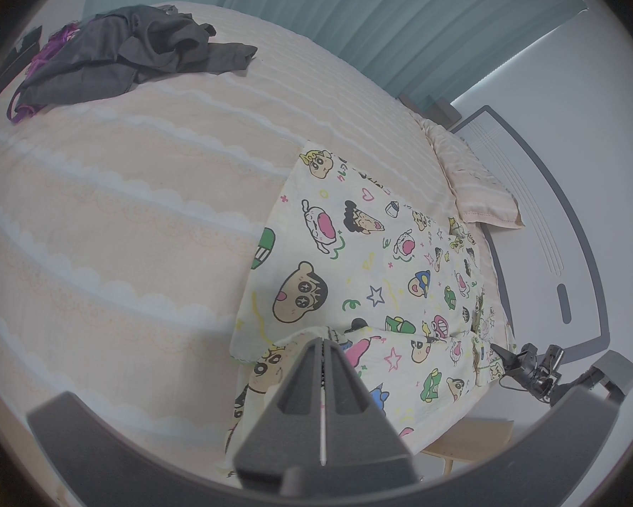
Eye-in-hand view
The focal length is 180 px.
<question>Which of point (410, 341) and point (251, 239) is the camera farther from?
[A] point (251, 239)
[B] point (410, 341)</question>
<answer>B</answer>
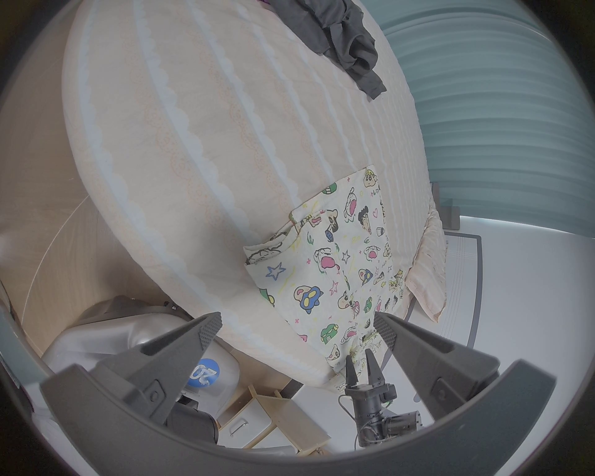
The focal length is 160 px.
<question>Which of point (328, 275) and point (152, 250) is the camera farther from?
[A] point (328, 275)
[B] point (152, 250)</question>
<answer>A</answer>
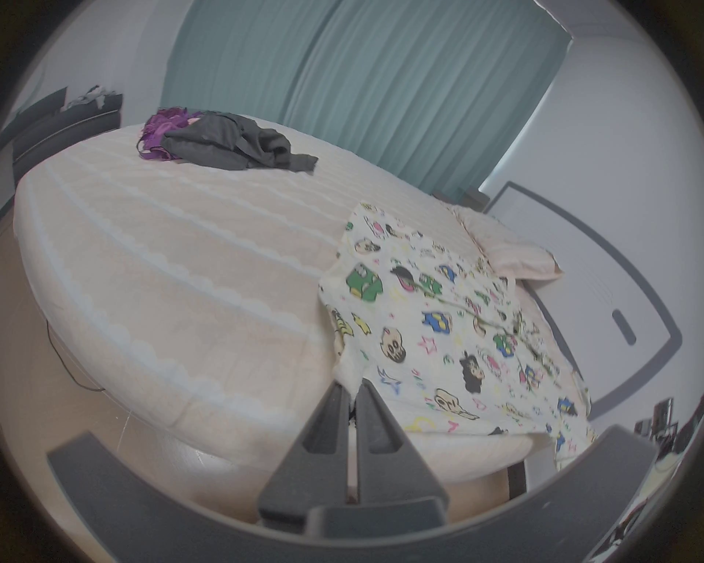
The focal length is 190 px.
<question>Which of point (301, 272) and point (426, 159) is the camera farther from?
[A] point (426, 159)
[B] point (301, 272)</question>
<answer>A</answer>
